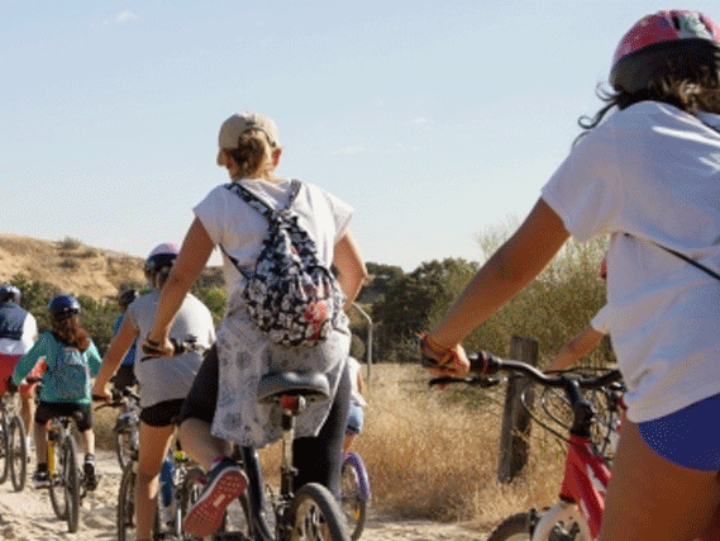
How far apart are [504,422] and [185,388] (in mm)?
4438

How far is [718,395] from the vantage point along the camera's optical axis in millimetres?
2414

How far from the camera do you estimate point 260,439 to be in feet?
15.2

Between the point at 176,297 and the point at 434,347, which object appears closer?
the point at 434,347

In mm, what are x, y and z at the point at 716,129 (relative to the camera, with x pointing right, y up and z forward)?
(695, 274, 2627)

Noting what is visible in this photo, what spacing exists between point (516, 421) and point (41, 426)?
377 cm

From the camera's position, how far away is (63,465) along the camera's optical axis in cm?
1017

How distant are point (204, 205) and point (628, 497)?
251cm

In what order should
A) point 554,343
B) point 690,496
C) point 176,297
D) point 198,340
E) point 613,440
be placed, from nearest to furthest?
point 690,496, point 613,440, point 176,297, point 198,340, point 554,343

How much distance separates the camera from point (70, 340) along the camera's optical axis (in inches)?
396

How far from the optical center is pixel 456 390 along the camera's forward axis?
16598 millimetres

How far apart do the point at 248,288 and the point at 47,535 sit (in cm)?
584

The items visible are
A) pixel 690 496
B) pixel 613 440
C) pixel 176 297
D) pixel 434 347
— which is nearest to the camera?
pixel 690 496

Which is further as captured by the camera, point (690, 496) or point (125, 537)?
point (125, 537)

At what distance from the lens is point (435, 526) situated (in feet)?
31.7

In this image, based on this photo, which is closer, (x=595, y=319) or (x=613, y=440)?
(x=595, y=319)

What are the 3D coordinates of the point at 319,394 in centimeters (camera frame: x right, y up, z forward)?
(-14, -42, 457)

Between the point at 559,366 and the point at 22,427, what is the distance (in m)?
9.34

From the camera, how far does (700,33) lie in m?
2.71

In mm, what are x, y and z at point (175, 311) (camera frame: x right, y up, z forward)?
(-700, -153, 5037)

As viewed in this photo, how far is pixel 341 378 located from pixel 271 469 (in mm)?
7897

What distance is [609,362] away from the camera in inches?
567

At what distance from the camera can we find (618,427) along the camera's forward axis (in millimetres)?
4013
